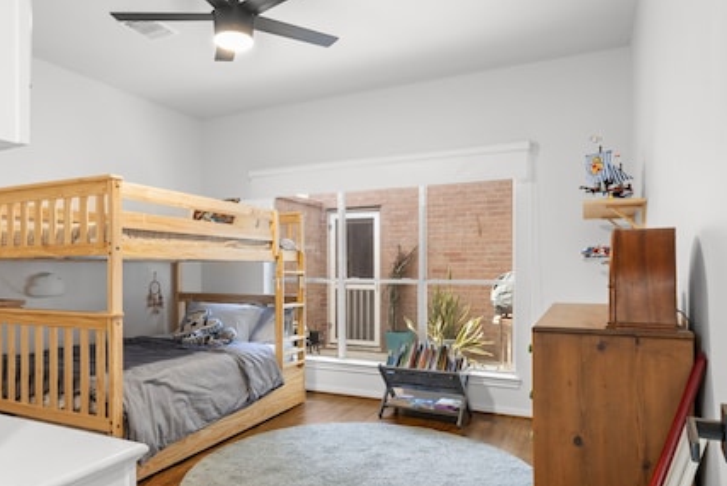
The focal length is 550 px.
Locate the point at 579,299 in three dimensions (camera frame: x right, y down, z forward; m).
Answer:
(1.49, 0.40, 3.92)

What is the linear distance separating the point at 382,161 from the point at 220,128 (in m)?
1.72

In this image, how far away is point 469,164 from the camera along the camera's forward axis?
423 centimetres

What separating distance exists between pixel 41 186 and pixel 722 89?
118 inches

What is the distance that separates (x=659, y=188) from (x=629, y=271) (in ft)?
3.03

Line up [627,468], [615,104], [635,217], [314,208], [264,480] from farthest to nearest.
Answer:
[314,208], [615,104], [635,217], [264,480], [627,468]

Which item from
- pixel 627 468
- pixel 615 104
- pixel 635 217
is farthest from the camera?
pixel 615 104

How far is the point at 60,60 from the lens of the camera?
3.75m

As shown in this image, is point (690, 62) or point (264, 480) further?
point (264, 480)

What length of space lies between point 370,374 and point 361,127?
2.04 metres

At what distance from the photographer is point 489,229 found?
5013 millimetres

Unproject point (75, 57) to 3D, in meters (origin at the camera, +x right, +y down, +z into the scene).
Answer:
(-1.98, -1.27, 3.70)

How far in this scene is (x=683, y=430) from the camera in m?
1.35

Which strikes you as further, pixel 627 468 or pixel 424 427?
pixel 424 427

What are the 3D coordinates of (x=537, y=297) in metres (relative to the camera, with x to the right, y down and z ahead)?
(1.23, 0.40, 4.01)

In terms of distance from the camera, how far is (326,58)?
3.85 m

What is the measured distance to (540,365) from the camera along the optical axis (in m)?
1.62

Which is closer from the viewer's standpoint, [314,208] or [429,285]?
[429,285]

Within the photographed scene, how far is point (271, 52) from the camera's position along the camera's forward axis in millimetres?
3681

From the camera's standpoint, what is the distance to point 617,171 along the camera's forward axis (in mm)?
2749

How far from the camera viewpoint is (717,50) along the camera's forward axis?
131cm

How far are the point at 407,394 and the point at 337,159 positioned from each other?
1994mm

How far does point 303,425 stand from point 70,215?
6.62 feet
